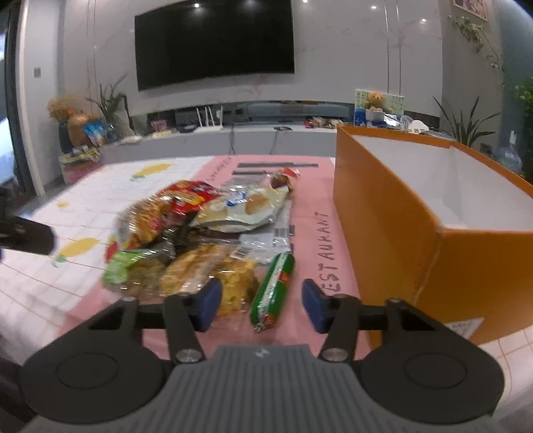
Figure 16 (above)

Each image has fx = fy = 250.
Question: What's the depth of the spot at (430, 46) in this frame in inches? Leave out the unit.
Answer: 46.2

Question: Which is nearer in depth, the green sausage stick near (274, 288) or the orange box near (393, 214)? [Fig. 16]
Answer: orange box

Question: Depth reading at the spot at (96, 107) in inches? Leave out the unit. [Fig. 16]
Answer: 67.8

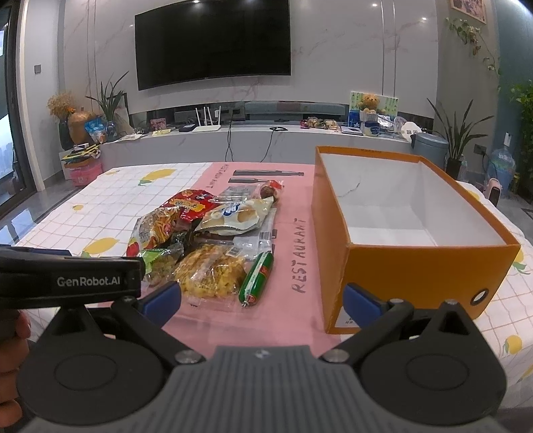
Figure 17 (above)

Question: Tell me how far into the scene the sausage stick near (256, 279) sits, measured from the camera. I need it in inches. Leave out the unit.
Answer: 10.7

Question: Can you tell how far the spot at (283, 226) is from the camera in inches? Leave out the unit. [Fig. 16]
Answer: 11.6

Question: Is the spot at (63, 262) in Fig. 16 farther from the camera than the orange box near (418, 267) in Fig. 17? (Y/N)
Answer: Y

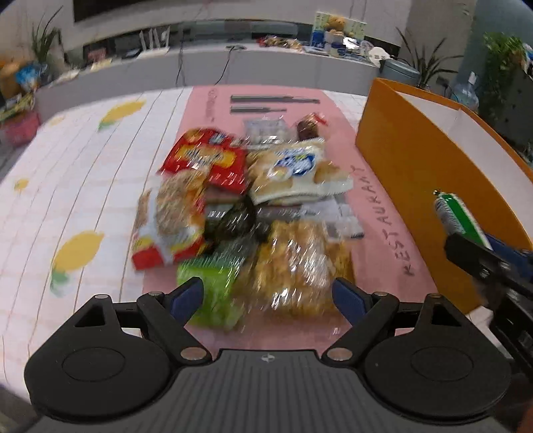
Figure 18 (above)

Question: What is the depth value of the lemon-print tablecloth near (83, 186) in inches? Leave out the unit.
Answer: 10.0

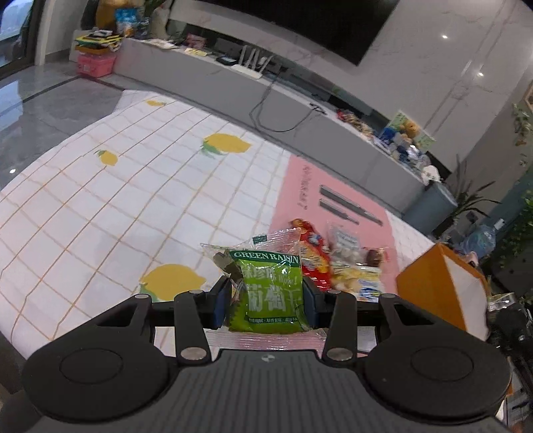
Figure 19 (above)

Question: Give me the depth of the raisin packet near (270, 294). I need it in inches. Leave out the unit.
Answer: 4.7

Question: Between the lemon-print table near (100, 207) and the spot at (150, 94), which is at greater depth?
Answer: spot at (150, 94)

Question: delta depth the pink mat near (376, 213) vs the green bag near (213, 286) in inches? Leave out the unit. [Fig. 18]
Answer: 4.3

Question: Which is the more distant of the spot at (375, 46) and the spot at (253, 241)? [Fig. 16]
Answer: spot at (375, 46)

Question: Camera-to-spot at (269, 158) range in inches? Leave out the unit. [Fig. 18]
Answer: 9.7

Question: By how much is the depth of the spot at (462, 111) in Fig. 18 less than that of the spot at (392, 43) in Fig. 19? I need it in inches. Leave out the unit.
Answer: 33.1

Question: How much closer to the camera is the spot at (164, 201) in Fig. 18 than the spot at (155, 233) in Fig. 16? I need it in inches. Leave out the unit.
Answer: 3.3

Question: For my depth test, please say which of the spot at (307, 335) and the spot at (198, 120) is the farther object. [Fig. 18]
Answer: spot at (198, 120)

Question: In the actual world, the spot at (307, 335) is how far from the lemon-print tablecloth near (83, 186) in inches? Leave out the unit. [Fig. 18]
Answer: 12.1

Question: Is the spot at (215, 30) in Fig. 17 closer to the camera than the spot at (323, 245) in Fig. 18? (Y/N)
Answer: N

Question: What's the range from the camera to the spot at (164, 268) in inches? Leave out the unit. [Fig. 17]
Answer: 11.1

